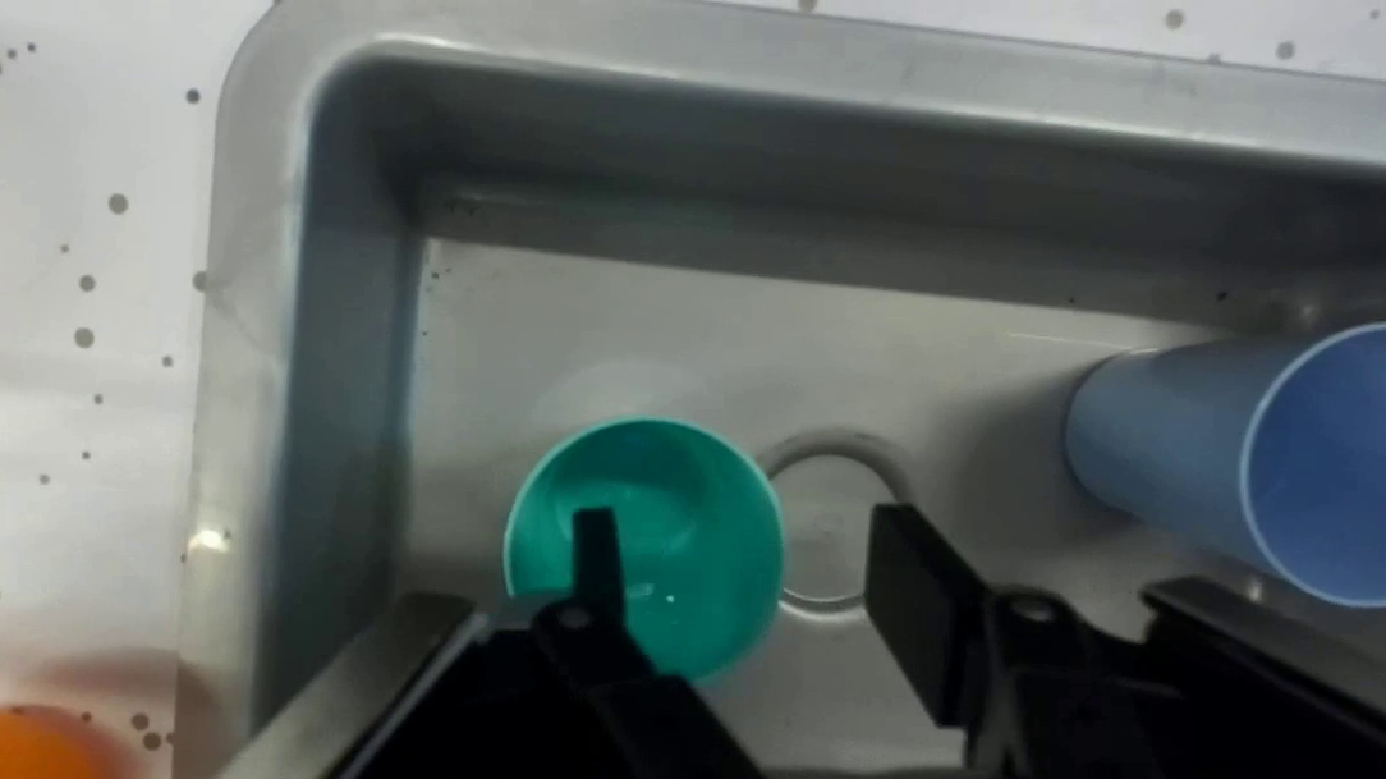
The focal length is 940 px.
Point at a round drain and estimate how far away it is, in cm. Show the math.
Location: (830, 468)
Endpoints: (825, 433), (855, 608)
Size in pixels = √((855 - 825)² + (608 - 433)²) = 178 px
Physical size ≈ 4.1 cm
Distance from the camera = focal length × physical size / size in pixels = 940 × 4.1 / 178 = 21.7 cm
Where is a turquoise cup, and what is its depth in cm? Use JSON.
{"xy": [693, 635], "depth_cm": 19.4}
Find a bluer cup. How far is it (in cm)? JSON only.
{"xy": [1239, 439], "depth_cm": 14.7}
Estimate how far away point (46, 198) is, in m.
0.155
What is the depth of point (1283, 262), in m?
0.198
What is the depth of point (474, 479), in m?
0.206
